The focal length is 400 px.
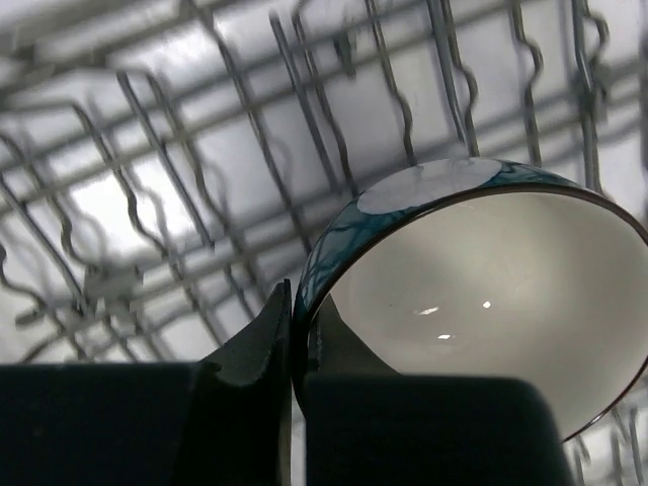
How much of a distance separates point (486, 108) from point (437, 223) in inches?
2.62

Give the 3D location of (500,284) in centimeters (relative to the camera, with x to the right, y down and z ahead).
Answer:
(7.0, 1.5, 15.5)

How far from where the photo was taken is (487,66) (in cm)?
16.8

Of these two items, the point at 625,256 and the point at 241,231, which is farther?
the point at 241,231

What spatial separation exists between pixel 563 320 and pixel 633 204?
0.357ft

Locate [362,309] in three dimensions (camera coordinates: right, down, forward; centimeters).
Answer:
(1.6, 2.5, 15.5)

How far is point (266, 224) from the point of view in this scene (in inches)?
7.04

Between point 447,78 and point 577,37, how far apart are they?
6.0 centimetres

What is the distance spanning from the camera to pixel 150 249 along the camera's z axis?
0.175 m

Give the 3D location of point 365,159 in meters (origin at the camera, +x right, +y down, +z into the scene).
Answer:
(0.019, -0.038, 0.175)

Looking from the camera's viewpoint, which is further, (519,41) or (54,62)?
(519,41)

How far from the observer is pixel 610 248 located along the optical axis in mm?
123

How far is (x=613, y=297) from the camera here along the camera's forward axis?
13.1cm

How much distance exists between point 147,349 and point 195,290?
4.1cm

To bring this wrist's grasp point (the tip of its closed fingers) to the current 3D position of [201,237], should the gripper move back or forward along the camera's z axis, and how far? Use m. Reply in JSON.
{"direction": "forward", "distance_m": 0.027}

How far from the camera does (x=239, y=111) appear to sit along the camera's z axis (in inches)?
6.29

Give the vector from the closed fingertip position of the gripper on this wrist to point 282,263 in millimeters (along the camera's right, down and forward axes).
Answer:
(-13, -9, 38)

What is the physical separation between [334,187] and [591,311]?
10.9 centimetres

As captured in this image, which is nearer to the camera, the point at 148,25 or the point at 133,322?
the point at 148,25

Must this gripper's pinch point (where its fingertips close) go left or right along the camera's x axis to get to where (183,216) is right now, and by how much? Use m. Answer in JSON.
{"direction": "left", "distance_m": 0.054}

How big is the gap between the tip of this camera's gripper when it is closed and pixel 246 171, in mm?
59

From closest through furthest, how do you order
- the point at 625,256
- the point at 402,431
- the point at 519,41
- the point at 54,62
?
the point at 402,431, the point at 625,256, the point at 54,62, the point at 519,41

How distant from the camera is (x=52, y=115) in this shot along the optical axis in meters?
0.150

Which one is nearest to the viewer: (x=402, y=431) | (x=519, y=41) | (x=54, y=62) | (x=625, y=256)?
(x=402, y=431)

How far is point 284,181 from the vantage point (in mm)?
173

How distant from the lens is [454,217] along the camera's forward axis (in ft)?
0.477

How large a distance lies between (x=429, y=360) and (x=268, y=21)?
147 mm
